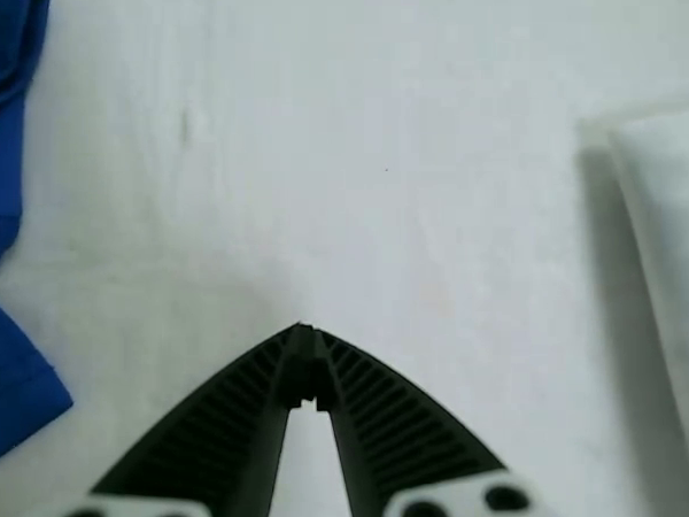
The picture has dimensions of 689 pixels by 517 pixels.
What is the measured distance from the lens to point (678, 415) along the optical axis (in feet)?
0.452

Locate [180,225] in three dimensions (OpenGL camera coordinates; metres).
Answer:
(-0.048, 0.010, -0.153)

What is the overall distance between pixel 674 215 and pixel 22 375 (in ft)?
0.612

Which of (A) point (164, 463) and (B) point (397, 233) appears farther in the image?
(B) point (397, 233)

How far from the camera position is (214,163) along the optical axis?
0.504 feet

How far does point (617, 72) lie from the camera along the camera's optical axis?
145 mm

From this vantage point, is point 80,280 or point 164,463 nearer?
point 164,463

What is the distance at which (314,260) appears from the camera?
0.149 meters

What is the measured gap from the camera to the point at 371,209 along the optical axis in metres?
0.148

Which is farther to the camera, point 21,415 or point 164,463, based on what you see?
point 21,415

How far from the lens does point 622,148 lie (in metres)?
0.143

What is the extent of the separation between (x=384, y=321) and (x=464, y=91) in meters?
0.069

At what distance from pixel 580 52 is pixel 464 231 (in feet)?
0.195

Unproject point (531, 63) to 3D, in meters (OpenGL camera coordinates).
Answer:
(0.052, 0.055, -0.147)

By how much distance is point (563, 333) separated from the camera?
142mm

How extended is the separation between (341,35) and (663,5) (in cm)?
9.0

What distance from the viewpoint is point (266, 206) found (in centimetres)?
15.1

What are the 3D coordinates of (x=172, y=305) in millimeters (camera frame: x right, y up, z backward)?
(-50, -14, -152)

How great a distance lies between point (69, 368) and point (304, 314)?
0.072 meters

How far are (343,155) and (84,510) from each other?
0.108 metres

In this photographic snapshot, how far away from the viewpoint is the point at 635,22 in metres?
0.145
